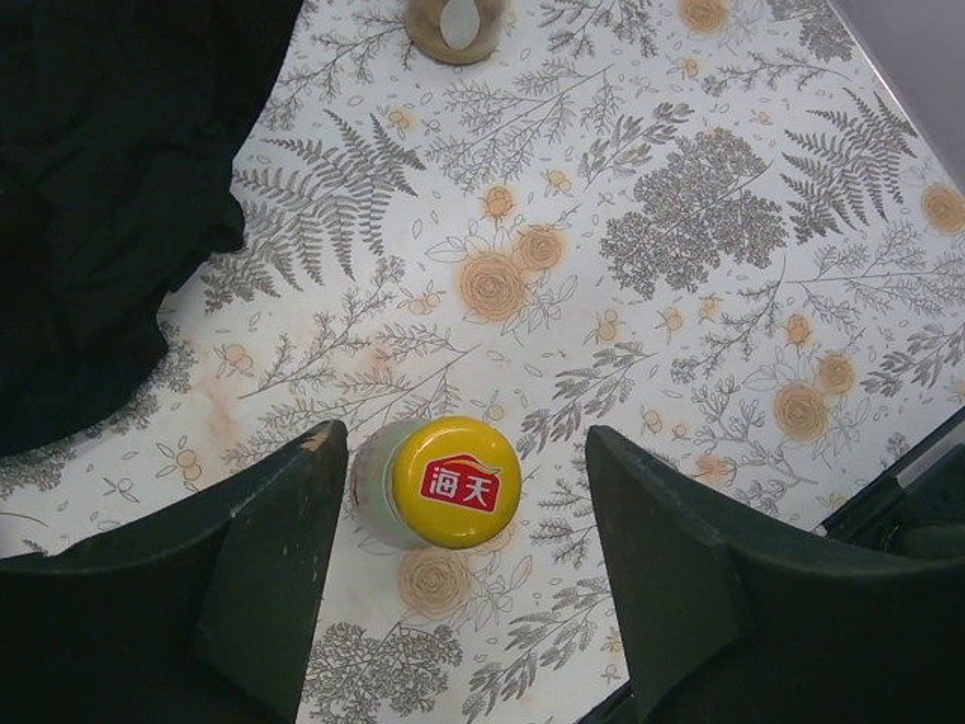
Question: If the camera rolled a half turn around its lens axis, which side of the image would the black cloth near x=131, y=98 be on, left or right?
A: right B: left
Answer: A

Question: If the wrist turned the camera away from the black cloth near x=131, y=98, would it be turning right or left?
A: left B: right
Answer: B

